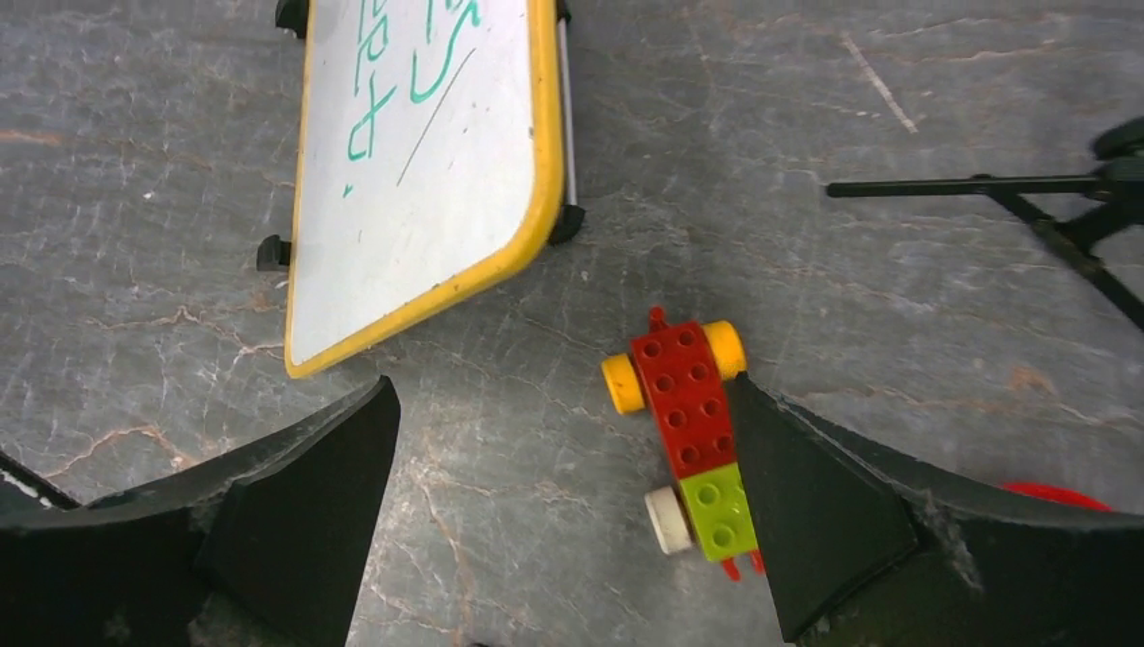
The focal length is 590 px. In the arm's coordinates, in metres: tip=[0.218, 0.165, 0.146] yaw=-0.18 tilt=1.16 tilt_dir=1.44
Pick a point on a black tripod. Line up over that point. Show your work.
Black tripod: at (1109, 185)
Where the gripper would land: (599, 434)
Gap right in the picture ≈ 0.201 m
Gap up in the picture ≈ 0.086 m
Picture right, in the arm's axes = (cos(yaw), sin(yaw)) = (cos(-0.18), sin(-0.18)) = (0.984, -0.179)
Picture up, in the arm's axes = (-sin(yaw), cos(yaw)) = (0.179, 0.984)
Move = gap right * picture right + gap up * picture up = 0.201 * (0.984, -0.179) + 0.086 * (0.179, 0.984) = (0.213, 0.049) m
Target = tip + move = (0.218, 0.165) + (0.213, 0.049) = (0.431, 0.214) m
Distance to move = sqrt(0.213^2 + 0.049^2) = 0.219 m
Lined up already (within 0.02 m)? 0.219 >= 0.02, so no
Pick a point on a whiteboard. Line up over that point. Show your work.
Whiteboard: at (431, 169)
Where the gripper would land: (599, 434)
Gap right in the picture ≈ -0.042 m
Gap up in the picture ≈ 0.072 m
Picture right, in the arm's axes = (cos(yaw), sin(yaw)) = (cos(-0.18), sin(-0.18)) = (0.984, -0.179)
Picture up, in the arm's axes = (-sin(yaw), cos(yaw)) = (0.179, 0.984)
Move = gap right * picture right + gap up * picture up = -0.042 * (0.984, -0.179) + 0.072 * (0.179, 0.984) = (-0.028, 0.078) m
Target = tip + move = (0.218, 0.165) + (-0.028, 0.078) = (0.190, 0.243) m
Distance to move = sqrt((-0.028)^2 + 0.078^2) = 0.083 m
Lined up already (within 0.02 m)? 0.083 >= 0.02, so no
